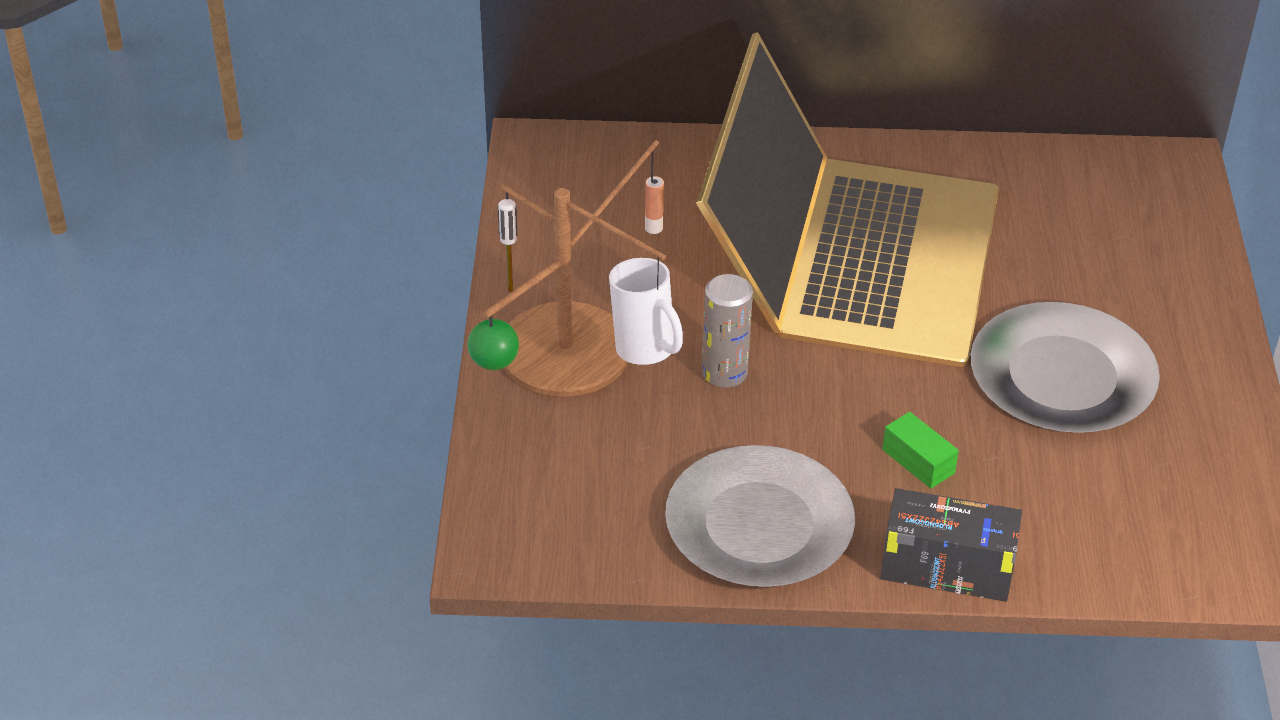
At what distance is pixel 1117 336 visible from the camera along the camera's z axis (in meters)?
2.561

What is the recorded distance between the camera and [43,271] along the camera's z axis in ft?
12.257

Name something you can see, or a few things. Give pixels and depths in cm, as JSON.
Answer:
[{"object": "plate", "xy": [1065, 367], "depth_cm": 253.4}]

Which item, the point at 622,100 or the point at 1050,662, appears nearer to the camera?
the point at 622,100

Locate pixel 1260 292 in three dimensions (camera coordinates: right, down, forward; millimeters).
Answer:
(1055, -115, 3727)

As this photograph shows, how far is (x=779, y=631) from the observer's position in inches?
125.50

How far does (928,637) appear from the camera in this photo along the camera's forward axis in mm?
3182

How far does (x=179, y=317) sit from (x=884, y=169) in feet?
4.595

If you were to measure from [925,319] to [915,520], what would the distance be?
1.259 feet

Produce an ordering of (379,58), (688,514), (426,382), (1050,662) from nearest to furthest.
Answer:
(688,514) → (1050,662) → (426,382) → (379,58)

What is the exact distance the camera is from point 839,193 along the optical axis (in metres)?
2.743

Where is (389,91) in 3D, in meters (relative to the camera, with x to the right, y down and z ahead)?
(-0.470, -0.503, 4.108)

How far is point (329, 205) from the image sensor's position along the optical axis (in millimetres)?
3869

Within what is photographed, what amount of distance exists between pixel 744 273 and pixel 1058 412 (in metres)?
0.389

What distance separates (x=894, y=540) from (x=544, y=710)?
963mm

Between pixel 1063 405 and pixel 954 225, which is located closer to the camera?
pixel 1063 405

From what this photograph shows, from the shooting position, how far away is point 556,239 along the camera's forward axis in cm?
242.3

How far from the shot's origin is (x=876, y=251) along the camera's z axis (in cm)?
266.6
